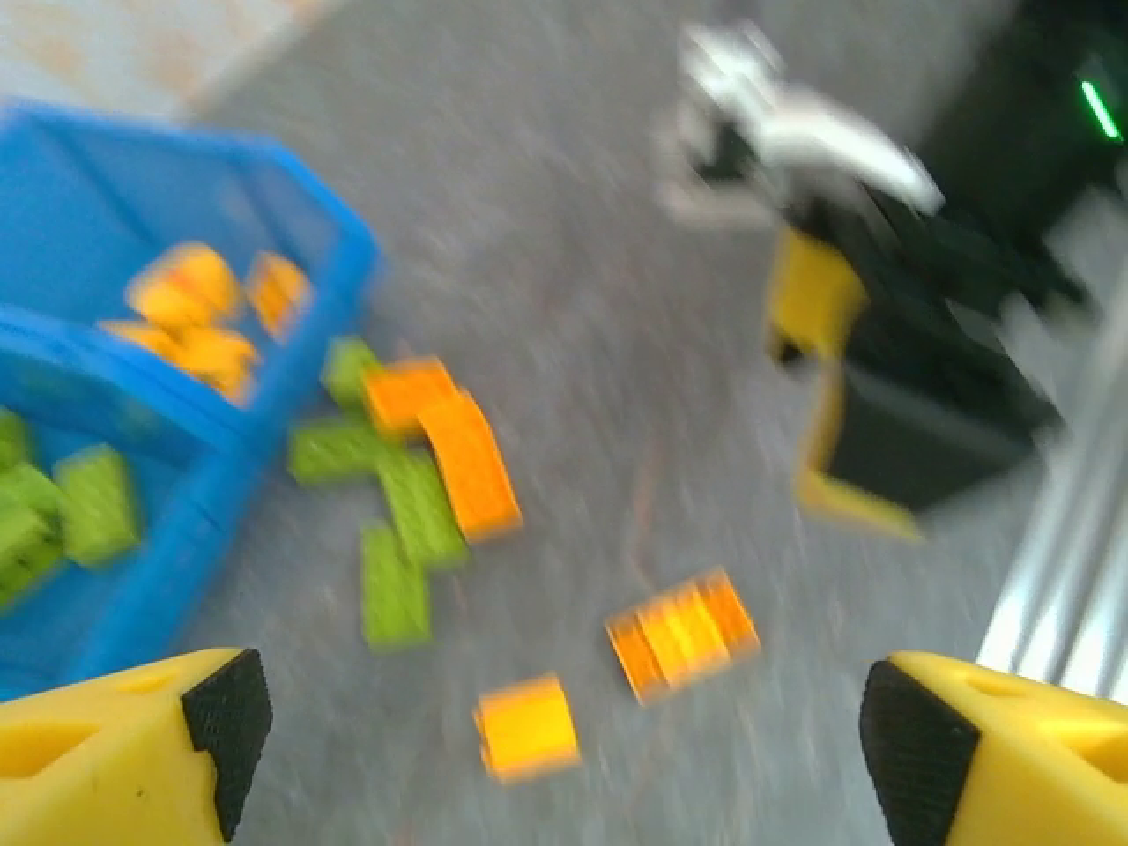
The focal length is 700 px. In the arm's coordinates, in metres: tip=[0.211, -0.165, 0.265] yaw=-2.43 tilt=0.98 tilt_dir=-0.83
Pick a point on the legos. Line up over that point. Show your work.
Legos: at (420, 512)
Going straight down, the gripper lands at: (605, 786)
Offset right in the image ≈ -0.093 m
Offset up in the image ≈ 0.130 m
Image right, in the arm's axes = (cos(yaw), sin(yaw)) = (cos(-2.43), sin(-2.43)) = (-0.757, -0.653)
Image up, in the arm's axes = (-sin(yaw), cos(yaw)) = (0.653, -0.757)
Move = offset right × image right + offset up × image up = -0.093 × (-0.757, -0.653) + 0.130 × (0.653, -0.757) = (0.155, -0.038) m
Target = tip + move = (0.211, -0.165) + (0.155, -0.038) = (0.366, -0.203) m
Length of the move = √(0.155² + (-0.038)²) = 0.160 m
Lined up before the move (within 0.02 m)? 0.160 ≥ 0.02, so no
